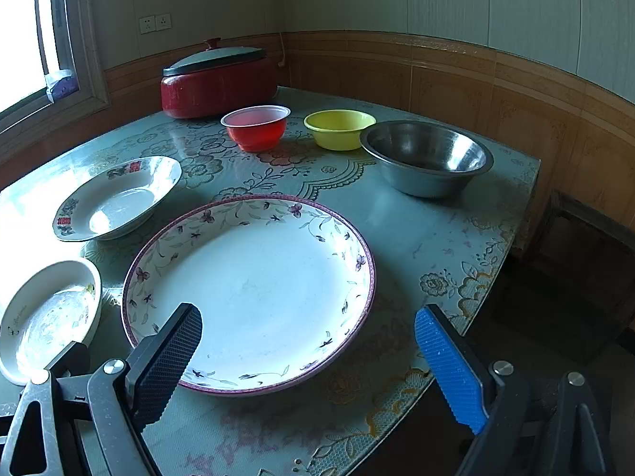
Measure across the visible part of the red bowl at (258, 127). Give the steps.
Physical span ≈ 9.4 cm
Edges: (228, 134), (286, 124)
Span in pixels = √((286 - 228)² + (134 - 124)²) = 59 px
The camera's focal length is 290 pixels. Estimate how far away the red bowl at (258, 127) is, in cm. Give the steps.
Distance = focal length × physical span / span in pixels = 290 × 9.4 / 59 = 46.2 cm
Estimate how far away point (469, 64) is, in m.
0.966
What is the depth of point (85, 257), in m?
0.280
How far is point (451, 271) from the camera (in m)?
0.243
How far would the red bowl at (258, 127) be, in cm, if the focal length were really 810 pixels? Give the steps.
Distance = focal length × physical span / span in pixels = 810 × 9.4 / 59 = 129.1 cm
